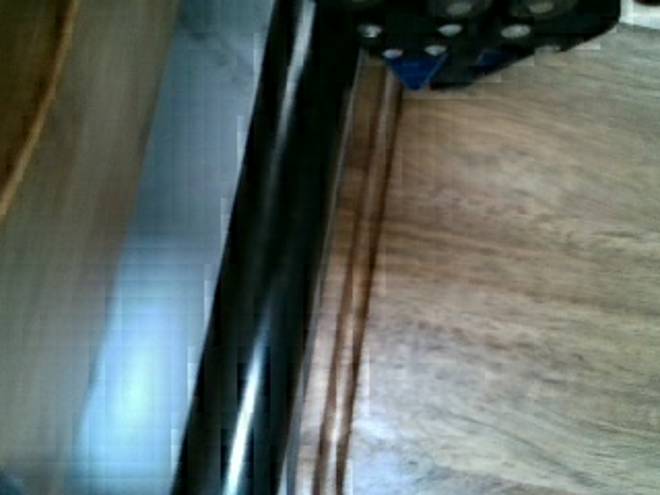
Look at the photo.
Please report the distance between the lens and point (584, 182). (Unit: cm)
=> 21.5cm
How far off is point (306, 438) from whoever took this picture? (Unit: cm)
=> 19.4cm
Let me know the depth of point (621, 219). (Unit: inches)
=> 8.4in
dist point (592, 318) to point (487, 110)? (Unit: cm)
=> 7.6cm
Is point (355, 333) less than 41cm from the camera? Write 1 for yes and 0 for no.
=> 1
